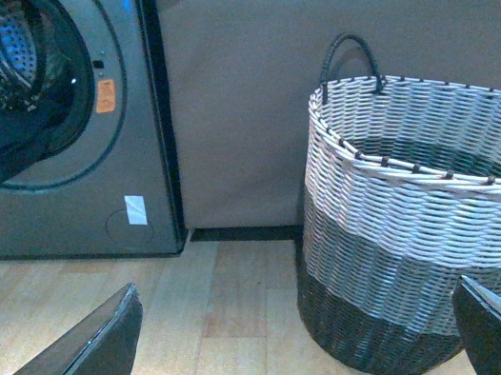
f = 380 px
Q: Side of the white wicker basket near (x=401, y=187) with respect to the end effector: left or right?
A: right
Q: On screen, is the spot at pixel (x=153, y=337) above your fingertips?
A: no
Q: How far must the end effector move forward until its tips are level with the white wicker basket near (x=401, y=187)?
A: approx. 326 millimeters
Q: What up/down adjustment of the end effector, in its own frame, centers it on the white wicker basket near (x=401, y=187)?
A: down 139 millimeters
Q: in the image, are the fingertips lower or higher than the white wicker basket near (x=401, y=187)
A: lower
